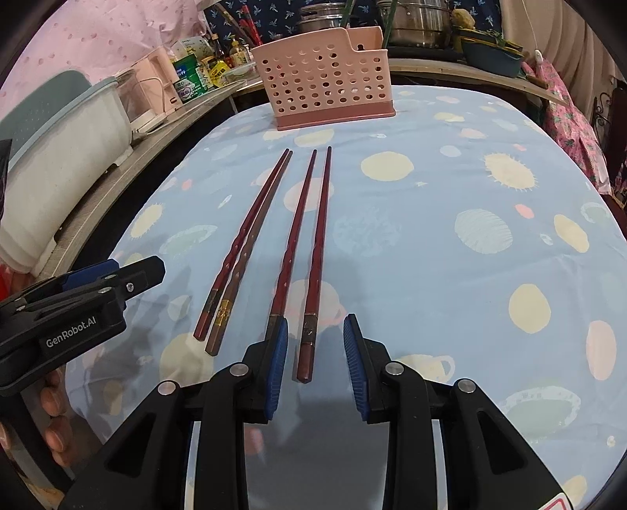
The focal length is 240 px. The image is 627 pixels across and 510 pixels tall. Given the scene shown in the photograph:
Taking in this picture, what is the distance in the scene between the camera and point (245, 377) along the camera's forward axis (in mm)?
73

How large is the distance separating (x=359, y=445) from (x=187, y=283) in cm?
17.7

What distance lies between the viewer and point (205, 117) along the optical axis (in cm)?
47.7

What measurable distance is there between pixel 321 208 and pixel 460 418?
177 mm

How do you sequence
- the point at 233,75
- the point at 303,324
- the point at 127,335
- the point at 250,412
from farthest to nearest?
the point at 233,75 → the point at 127,335 → the point at 303,324 → the point at 250,412

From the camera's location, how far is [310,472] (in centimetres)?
9.0

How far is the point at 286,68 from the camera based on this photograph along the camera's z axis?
0.836 feet

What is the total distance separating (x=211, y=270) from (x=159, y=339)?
74 millimetres

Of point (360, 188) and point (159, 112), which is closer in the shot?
point (360, 188)

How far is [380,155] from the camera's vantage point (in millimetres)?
232

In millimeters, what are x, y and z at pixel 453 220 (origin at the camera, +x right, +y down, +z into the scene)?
(106, -33, 162)

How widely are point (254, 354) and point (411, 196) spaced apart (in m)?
0.170

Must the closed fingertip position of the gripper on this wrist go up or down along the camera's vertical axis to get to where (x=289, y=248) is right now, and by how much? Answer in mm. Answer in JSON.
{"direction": "up", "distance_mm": 47}

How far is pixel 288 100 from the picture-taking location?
0.302 m

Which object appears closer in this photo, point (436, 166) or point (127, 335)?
point (127, 335)

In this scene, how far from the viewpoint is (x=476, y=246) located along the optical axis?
0.145 meters

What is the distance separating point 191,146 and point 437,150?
494 millimetres

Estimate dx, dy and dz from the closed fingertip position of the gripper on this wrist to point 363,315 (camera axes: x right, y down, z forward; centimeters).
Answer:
(2.7, -0.6, 0.9)

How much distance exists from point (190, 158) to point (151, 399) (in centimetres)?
43.1

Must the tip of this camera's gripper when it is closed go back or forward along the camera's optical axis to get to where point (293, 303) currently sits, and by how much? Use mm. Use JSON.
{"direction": "forward", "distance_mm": 25}

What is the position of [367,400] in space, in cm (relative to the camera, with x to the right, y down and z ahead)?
(1.7, 4.4, 6.8)

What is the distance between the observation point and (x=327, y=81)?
10.51 inches

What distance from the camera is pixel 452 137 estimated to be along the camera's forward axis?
0.231 metres

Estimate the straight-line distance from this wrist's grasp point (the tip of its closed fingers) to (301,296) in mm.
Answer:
32

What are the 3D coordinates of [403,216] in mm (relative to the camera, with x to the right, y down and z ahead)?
(67, -36, 176)

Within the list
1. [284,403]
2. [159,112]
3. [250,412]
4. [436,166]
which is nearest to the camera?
[250,412]

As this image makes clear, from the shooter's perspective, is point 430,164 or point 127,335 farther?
point 430,164
